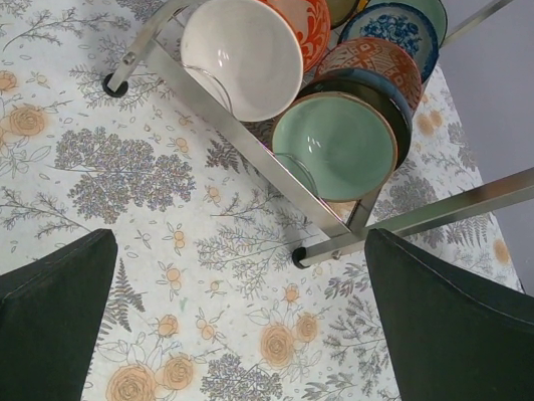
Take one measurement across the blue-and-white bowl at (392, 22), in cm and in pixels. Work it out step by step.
Physical span ≈ 10.6 cm
Opposite edges: (355, 15), (438, 54)
Span in pixels = √((438 - 355)² + (54 - 15)²) = 92 px
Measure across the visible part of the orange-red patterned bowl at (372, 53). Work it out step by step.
Physical span ≈ 10.1 cm
Opposite edges: (331, 50), (421, 83)
Span in pixels = √((421 - 331)² + (83 - 50)²) = 96 px
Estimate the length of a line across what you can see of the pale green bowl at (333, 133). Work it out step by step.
Physical span ≈ 11.7 cm
Opposite edges: (294, 103), (379, 187)
Span in pixels = √((379 - 294)² + (187 - 103)²) = 120 px
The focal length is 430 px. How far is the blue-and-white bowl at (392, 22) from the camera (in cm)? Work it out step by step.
Distance = focal length · physical span / span in pixels = 430 · 10.6 / 92 = 49.5 cm
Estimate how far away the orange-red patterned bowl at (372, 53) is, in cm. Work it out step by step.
Distance = focal length · physical span / span in pixels = 430 · 10.1 / 96 = 45.2 cm
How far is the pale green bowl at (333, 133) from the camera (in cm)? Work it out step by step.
Distance = focal length · physical span / span in pixels = 430 · 11.7 / 120 = 41.9 cm
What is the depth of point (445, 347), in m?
0.09
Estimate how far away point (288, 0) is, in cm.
37.6
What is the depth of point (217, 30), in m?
0.39
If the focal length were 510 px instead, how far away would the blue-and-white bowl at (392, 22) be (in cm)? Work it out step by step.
Distance = focal length · physical span / span in pixels = 510 · 10.6 / 92 = 58.8 cm
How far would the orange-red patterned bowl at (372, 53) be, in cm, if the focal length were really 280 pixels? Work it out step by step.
Distance = focal length · physical span / span in pixels = 280 · 10.1 / 96 = 29.5 cm
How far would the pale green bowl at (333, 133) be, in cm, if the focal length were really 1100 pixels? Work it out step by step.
Distance = focal length · physical span / span in pixels = 1100 · 11.7 / 120 = 107.2 cm
